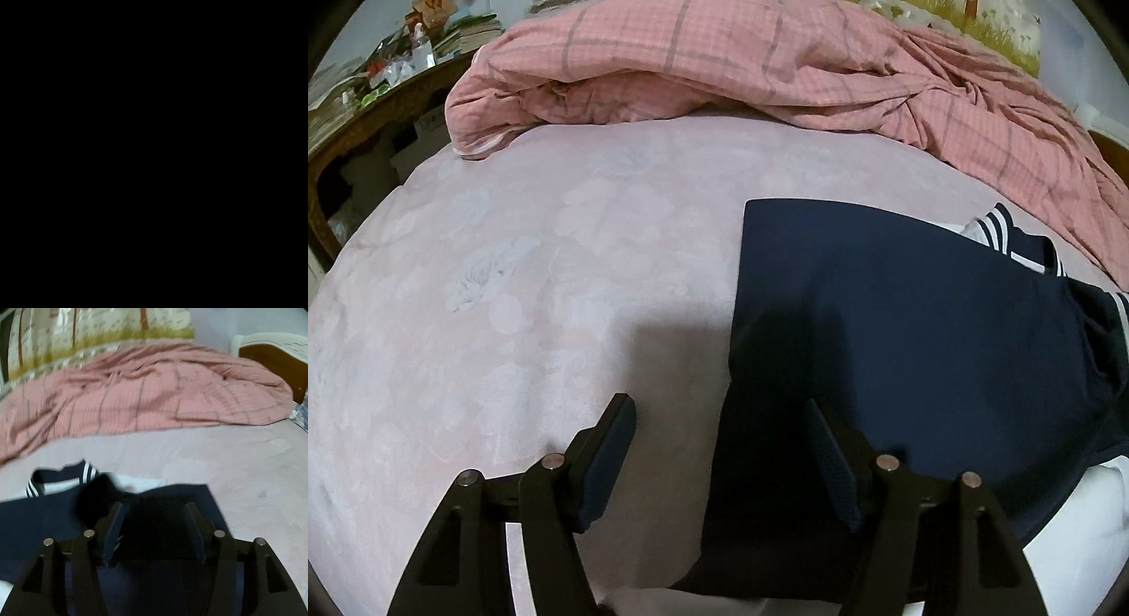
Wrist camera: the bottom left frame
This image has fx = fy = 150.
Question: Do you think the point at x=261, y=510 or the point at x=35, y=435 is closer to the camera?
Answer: point at x=261, y=510

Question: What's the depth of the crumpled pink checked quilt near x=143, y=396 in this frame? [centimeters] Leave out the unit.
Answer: 35.1

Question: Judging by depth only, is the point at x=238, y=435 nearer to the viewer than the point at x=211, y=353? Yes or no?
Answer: Yes

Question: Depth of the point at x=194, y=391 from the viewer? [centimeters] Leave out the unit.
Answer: 37.9

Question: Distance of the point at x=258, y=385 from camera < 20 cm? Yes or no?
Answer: No

